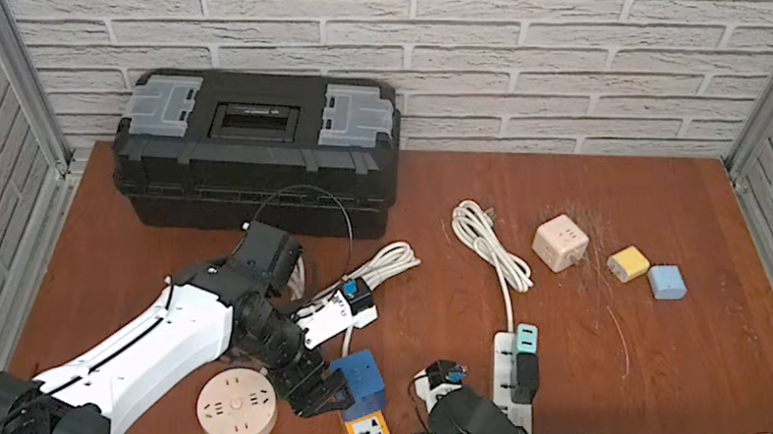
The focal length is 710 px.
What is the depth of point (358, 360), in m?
0.89
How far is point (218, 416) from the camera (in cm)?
90.5
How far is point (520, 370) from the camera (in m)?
0.89
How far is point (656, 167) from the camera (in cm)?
123.5
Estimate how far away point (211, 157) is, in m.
1.00
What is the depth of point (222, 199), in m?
1.04
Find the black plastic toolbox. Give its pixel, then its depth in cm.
(286, 154), 99.8 cm
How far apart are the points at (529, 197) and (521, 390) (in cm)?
39.7
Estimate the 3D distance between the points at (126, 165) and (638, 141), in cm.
86.2
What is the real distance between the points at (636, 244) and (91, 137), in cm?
93.1
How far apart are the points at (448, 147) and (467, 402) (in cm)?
64.3
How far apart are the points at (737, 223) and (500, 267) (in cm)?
41.8
